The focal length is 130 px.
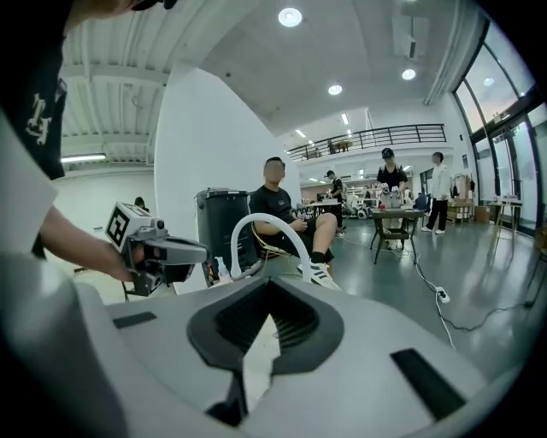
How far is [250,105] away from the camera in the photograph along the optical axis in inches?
187.85

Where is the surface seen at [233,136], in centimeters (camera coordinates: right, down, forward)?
(-65.8, -133.9, 191.9)

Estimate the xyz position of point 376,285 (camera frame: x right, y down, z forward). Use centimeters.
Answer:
(102.4, 68.4, 98.9)

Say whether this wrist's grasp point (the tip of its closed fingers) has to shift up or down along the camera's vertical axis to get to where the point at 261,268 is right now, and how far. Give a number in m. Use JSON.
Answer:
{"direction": "down", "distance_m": 0.639}

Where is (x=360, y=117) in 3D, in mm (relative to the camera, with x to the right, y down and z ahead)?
(4073, -4613, 4478)

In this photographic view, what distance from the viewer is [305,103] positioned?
4.552m

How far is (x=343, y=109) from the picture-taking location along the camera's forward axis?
14.251 feet

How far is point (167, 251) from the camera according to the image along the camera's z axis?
16.6 cm

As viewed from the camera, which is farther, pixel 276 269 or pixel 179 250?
pixel 276 269

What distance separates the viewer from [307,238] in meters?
0.929

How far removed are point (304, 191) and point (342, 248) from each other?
4932 mm

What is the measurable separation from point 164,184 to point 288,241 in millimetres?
982

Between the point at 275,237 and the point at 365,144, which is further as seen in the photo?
the point at 365,144

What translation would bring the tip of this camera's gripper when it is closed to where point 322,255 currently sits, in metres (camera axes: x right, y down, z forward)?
(0.303, 0.181, 0.622)

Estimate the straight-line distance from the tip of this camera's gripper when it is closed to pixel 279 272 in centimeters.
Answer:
155.0

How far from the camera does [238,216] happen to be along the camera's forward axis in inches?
55.96

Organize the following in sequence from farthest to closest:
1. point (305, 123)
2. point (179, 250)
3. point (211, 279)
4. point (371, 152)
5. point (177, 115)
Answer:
point (305, 123), point (371, 152), point (211, 279), point (177, 115), point (179, 250)

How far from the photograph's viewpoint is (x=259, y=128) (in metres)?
2.706

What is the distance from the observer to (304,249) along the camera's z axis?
0.723 ft

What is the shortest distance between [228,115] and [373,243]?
3.495 meters

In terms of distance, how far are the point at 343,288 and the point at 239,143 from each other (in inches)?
99.38

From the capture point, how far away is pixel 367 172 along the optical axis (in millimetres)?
4863

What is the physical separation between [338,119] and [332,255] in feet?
23.032

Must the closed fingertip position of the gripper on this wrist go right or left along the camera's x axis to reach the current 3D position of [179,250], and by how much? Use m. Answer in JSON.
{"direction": "left", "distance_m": 0.141}

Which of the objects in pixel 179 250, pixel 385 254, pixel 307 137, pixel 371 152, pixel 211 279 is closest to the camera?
pixel 179 250

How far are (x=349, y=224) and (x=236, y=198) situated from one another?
393.6 cm

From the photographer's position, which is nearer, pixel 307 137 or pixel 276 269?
pixel 276 269
